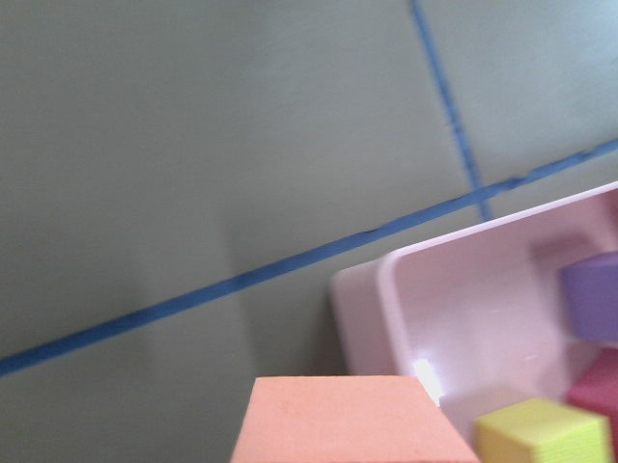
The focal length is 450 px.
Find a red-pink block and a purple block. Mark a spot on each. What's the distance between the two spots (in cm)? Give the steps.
Red-pink block: pixel (593, 393), depth ≈ 31.8 cm
Purple block: pixel (591, 279), depth ≈ 32.8 cm
Offset across the image ≈ 8.0 cm
Depth offset = 32.8 − 31.8 = 1.0 cm
Distance = √(offset across the image² + depth offset²) = √(8.0² + 1.0²) = 8.1 cm
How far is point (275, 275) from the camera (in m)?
0.292
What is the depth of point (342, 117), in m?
0.318
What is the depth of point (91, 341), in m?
0.259
